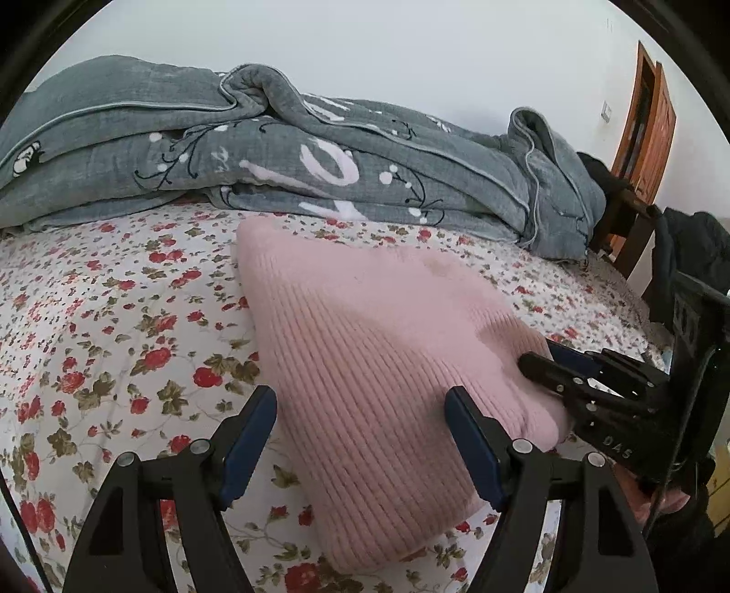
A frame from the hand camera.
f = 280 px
Give the depth of point (540,461) relative to the camera. Give it in inches.
Answer: 2.5
Give the depth of point (201,273) relative to the camera. Give it in inches.
Answer: 9.6
Give the depth of point (525,467) relative to the camera. Give it in inches.
Answer: 2.4
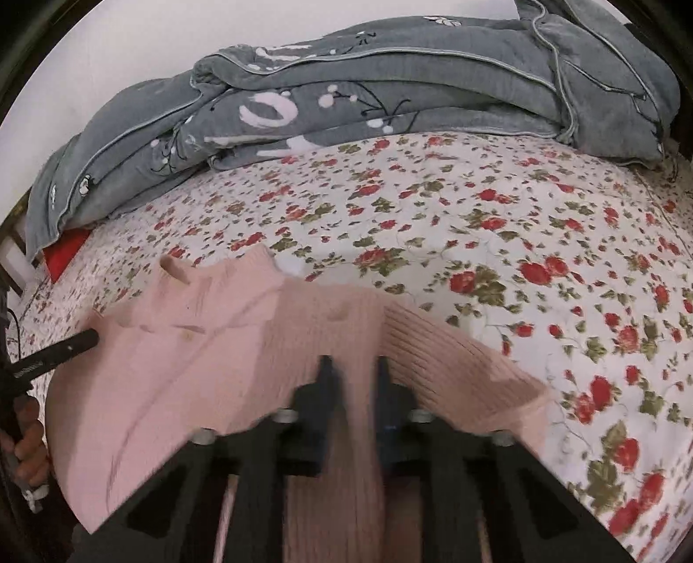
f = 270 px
Give the depth of point (390,267) relative to the camera. Give it in inches.
Answer: 7.2
Give the depth of point (282,114) relative to the camera. Give it in inches.
Answer: 13.7
Give the depth of point (392,155) relative to the camera. Give it in inches.
Answer: 12.2
